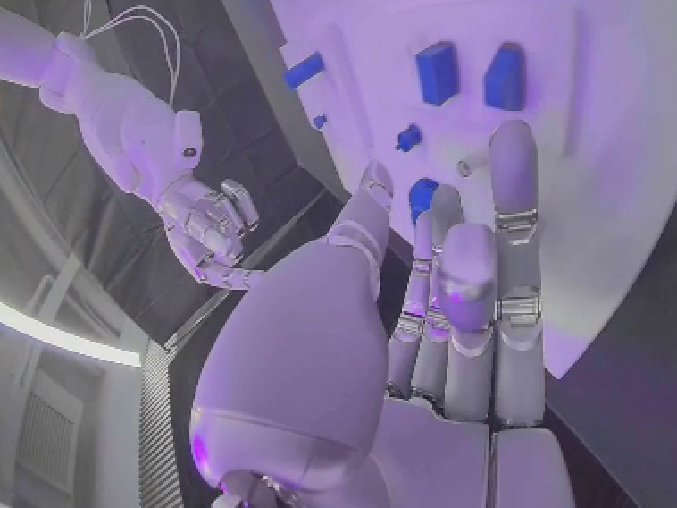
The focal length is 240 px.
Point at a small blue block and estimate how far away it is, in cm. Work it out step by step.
Pixel: (436, 65)
Edges: (434, 44), (442, 103)
Span in the image = √((442 - 434)² + (103 - 44)²) = 60 px
Real span ≈ 2.5 cm
Depth = focal length · real span / span in the image = 240 · 2.5 / 60 = 10.0 cm
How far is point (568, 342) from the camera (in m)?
0.145
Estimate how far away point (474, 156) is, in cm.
14.4
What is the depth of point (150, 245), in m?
0.960
